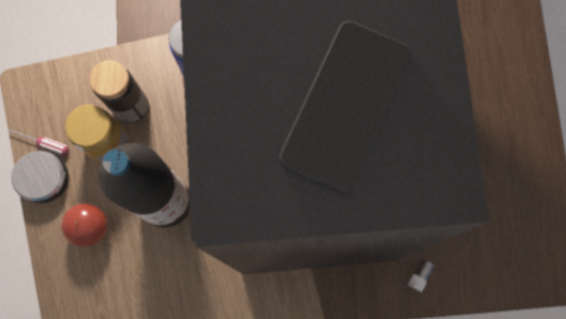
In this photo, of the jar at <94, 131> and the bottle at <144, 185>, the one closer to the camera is the bottle.
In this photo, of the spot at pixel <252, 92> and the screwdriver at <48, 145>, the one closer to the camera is the spot at pixel <252, 92>.
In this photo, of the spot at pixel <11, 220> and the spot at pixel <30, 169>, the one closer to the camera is the spot at pixel <30, 169>.
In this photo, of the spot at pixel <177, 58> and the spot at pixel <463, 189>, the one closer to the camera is the spot at pixel <463, 189>.
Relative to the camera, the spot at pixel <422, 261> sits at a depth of 40.3 inches.
